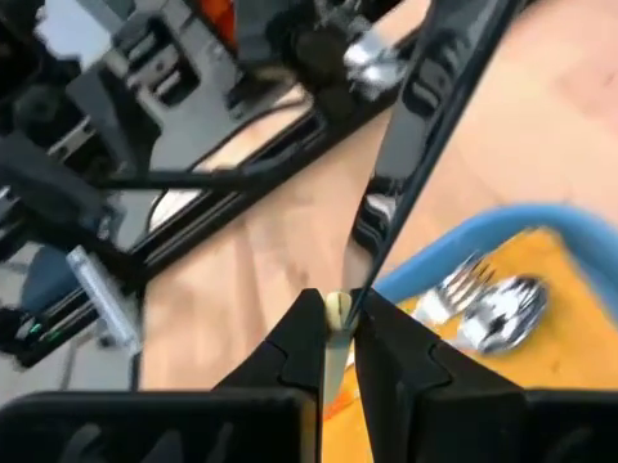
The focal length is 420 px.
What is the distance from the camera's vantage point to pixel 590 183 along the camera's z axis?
303 mm

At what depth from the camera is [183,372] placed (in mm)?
435

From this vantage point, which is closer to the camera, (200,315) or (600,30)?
(600,30)

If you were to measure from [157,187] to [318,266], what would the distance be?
213 mm

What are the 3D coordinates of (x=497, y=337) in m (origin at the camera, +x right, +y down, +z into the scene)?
(0.114, 0.065, 0.256)

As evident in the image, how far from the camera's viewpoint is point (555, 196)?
31.2 cm

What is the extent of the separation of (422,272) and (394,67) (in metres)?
0.26

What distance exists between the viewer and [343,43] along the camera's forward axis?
43.4 centimetres

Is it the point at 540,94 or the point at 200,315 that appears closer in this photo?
the point at 540,94

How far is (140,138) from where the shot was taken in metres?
0.24

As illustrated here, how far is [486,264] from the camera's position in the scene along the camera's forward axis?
294 mm

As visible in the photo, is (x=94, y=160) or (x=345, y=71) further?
(x=345, y=71)

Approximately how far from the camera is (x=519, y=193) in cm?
33.0

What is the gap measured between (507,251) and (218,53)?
2731mm

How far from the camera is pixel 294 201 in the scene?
0.48 m

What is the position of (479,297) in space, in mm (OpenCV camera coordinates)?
(112, 44, 277)

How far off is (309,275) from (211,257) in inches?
6.44

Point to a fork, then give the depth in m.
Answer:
(456,286), 0.301 m
